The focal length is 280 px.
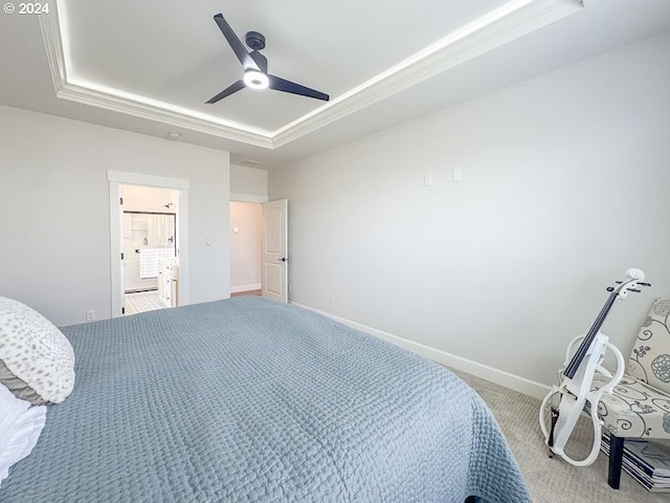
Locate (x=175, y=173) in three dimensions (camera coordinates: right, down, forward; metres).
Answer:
(-2.14, -1.04, 3.79)

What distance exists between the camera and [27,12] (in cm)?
166

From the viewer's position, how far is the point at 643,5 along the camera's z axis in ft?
5.13

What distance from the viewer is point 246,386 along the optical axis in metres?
1.08

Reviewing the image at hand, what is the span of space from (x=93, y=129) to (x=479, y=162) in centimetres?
416

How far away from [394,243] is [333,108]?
1.63 metres

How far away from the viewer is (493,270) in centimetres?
251

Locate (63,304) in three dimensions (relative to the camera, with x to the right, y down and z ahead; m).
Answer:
(-2.98, 0.58, 3.10)

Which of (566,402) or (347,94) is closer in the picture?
(566,402)

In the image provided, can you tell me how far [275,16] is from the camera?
1861 millimetres

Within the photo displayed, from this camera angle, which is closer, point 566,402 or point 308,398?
point 308,398

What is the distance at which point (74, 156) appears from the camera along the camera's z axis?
123 inches

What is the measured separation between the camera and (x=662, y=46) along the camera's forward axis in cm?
177

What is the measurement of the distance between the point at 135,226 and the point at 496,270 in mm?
6656

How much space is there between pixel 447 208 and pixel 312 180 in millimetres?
2277

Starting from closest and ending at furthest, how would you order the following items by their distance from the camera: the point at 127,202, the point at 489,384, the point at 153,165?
the point at 489,384 → the point at 153,165 → the point at 127,202

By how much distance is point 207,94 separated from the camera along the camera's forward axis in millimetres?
2898

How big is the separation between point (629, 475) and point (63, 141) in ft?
17.7

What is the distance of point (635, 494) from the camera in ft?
4.79

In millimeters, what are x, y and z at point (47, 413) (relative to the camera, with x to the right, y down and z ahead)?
(-922, 519, 909)

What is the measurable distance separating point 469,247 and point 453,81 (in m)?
1.43

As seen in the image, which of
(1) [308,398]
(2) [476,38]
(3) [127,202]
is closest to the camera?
(1) [308,398]

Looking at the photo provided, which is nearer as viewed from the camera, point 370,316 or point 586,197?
point 586,197
